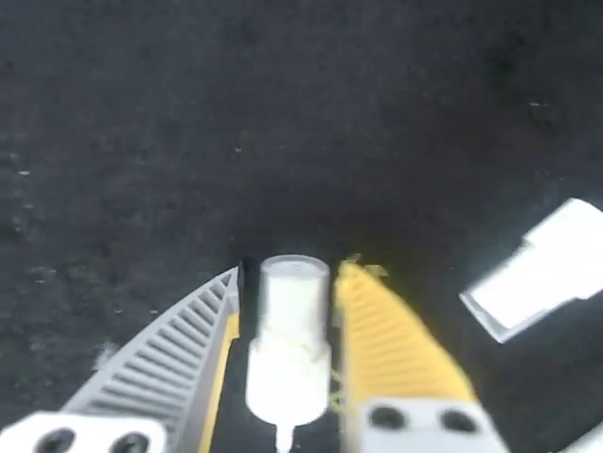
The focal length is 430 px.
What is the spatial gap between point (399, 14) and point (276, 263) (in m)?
0.073

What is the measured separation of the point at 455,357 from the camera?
142mm

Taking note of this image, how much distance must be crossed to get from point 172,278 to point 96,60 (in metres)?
0.061

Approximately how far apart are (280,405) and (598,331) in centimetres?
10.9

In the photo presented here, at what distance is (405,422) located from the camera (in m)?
0.079

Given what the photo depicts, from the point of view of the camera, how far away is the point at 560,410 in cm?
15.3

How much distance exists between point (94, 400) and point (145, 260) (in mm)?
45

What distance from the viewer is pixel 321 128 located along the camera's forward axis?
0.382ft

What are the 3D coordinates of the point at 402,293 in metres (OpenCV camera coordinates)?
(0.036, 0.023, 0.133)

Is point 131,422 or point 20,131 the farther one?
point 20,131

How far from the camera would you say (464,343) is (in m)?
0.140

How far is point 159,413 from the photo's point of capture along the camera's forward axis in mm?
85

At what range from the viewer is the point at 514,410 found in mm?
149

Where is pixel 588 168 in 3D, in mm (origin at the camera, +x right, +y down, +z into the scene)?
(87, -15, 125)

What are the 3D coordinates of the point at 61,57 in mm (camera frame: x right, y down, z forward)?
(-56, -41, 107)

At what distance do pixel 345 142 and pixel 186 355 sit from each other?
0.068 m

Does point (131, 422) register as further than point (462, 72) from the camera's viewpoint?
No

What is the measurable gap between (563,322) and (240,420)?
111 millimetres

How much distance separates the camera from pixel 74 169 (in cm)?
11.5

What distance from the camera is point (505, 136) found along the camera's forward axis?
0.397ft
